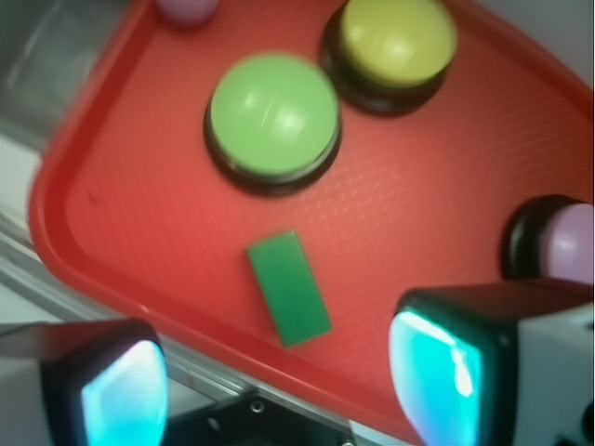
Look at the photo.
Q1. am i right that the block seen at column 289, row 287 is further from camera than the surface at column 390, row 280
(Y/N)
A1. N

Q2. am i right that the surface at column 65, row 46 is further from camera than the green button seen at column 272, row 115
(Y/N)
A2. Y

Q3. What depth does the camera see the surface at column 393, row 176 at?
A3. around 202 mm

Q4. Compare the depth of the surface at column 448, row 50 and the surface at column 574, row 41; which is closer to the camera?
A4. the surface at column 448, row 50

Q5. The surface at column 82, row 251 is how far from the camera?
A5. around 189 mm

Q6. distance from camera to the surface at column 79, row 112?
A6. around 181 mm

Q7. How long would a straight line from the block seen at column 289, row 287 to the surface at column 393, row 176 be?
A7. around 104 mm

